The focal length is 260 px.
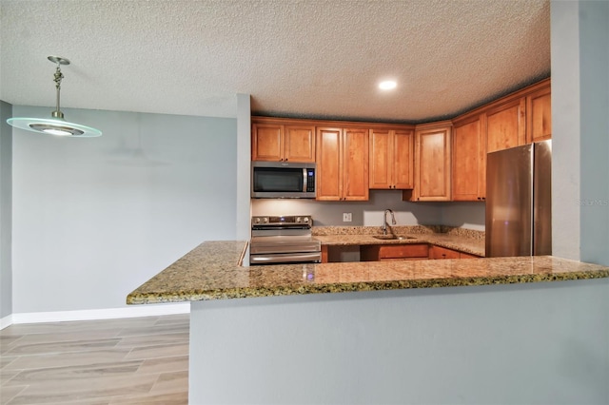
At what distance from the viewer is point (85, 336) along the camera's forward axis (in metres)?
2.64

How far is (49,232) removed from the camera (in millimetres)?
2986

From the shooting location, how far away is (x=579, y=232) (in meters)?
1.21

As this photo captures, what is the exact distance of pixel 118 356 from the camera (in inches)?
91.2

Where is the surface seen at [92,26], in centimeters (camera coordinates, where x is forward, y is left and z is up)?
(156, 127, 106)

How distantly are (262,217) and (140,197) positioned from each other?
150 centimetres

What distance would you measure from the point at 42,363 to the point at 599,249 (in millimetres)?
3890

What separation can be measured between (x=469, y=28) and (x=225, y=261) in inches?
76.1

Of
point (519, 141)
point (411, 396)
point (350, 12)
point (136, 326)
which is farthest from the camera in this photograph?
point (136, 326)

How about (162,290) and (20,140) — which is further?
(20,140)

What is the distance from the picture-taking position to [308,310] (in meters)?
0.95

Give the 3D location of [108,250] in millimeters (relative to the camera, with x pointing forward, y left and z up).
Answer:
(3109, 2339, -572)

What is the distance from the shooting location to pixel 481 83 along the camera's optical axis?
230cm

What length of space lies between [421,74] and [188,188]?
2.82 meters

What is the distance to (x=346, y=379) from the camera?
97 centimetres

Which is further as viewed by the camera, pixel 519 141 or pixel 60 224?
pixel 60 224

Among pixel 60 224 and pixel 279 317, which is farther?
pixel 60 224

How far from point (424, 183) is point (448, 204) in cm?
66

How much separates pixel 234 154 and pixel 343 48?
6.80ft

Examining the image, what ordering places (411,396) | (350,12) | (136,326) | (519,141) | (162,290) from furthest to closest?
(136,326)
(519,141)
(350,12)
(411,396)
(162,290)

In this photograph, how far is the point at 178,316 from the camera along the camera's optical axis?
3146 mm

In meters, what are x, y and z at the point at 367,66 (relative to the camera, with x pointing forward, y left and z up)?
(2.00, -0.48, 1.04)

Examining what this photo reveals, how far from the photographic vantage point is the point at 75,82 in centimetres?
235
